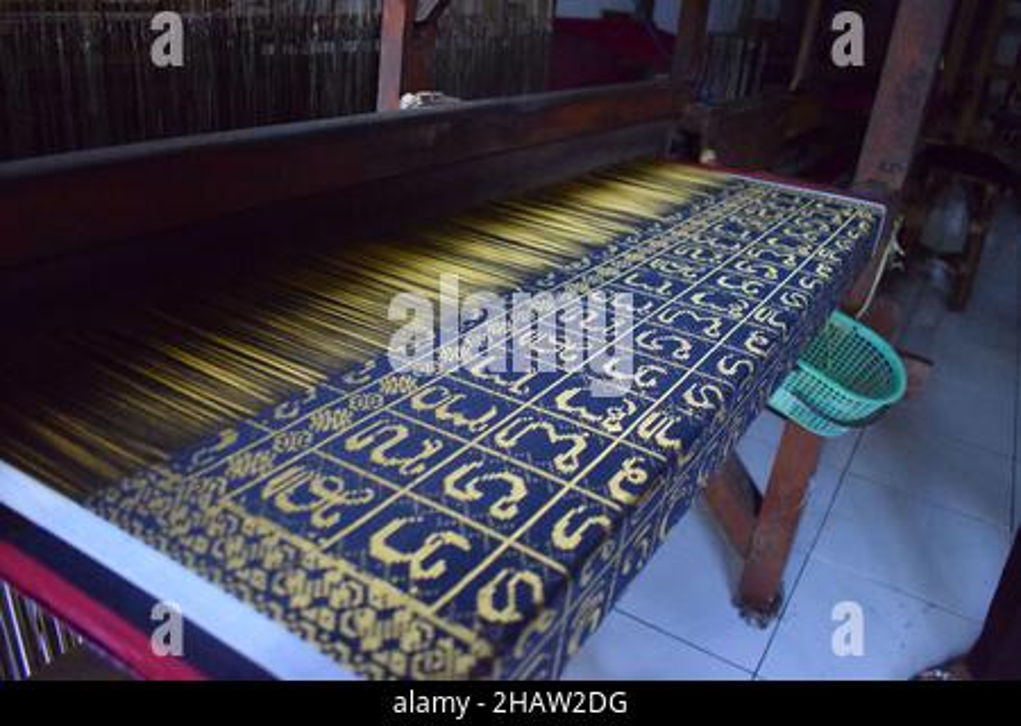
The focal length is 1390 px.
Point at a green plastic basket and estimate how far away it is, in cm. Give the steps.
Position in the image: (842, 380)
Edges: (786, 416), (890, 348)
Size in the image = √((890 - 786)² + (416 - 348)²) = 124 px
Real size ≈ 21.9 cm
Depth = focal length × real size / size in the image = 1390 × 21.9 / 124 = 245.5 cm
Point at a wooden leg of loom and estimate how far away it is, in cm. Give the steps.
Position in the image: (765, 518)
Edges: (747, 620), (788, 423)
Size in the image = √((788 - 747)² + (620 - 423)²) = 201 px
Real size ≈ 39.7 cm
Depth = focal length × real size / size in the image = 1390 × 39.7 / 201 = 274.5 cm
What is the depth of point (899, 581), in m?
2.90
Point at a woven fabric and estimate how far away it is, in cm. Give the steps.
Position in the image: (511, 452)
Edges: (239, 595), (879, 228)
Size in the image = √((879 - 239)² + (595 - 228)²) = 738 px
Real size ≈ 81.0 cm
Depth = focal length × real size / size in the image = 1390 × 81.0 / 738 = 152.6 cm
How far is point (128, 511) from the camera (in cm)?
145.1
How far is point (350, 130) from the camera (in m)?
1.94
